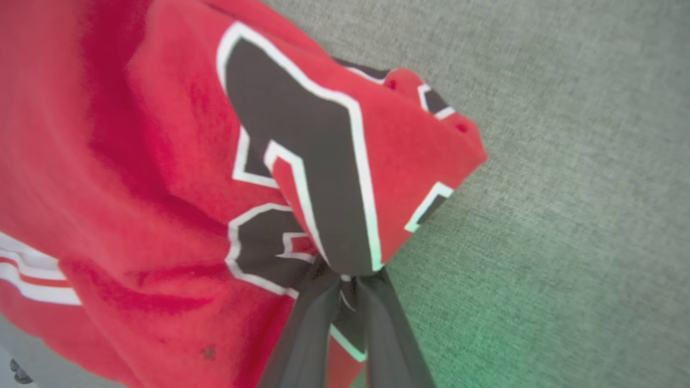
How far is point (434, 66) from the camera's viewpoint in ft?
0.31

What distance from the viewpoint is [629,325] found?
3.22 inches

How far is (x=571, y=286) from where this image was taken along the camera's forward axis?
8.6 cm

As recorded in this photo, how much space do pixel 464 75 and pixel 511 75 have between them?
16mm

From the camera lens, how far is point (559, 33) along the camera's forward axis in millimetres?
90

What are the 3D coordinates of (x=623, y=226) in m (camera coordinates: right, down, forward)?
(0.093, 0.011, 0.084)

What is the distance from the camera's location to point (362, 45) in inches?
3.95

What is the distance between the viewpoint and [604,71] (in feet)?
0.28

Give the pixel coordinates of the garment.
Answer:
[134,161]

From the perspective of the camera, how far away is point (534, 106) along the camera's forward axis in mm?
90

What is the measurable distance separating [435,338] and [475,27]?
11.2 cm

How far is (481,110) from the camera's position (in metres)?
0.09

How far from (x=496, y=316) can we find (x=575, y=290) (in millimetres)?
27

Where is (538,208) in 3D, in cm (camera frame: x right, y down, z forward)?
(6.6, 0.5, 8.8)

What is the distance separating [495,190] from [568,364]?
0.06 meters
